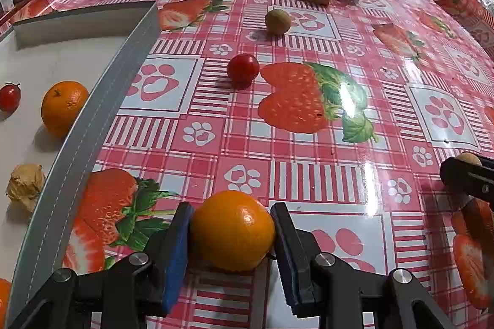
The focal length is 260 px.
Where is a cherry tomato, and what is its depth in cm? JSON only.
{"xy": [243, 69], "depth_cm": 17.7}
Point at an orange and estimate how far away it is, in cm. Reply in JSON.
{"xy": [232, 230], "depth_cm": 9.5}
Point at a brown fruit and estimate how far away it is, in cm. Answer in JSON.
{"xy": [278, 20], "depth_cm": 21.8}
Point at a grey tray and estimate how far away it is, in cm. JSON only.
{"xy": [77, 150], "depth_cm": 12.3}
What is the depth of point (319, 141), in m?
0.158
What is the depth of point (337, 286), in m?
0.063
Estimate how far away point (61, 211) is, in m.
0.109
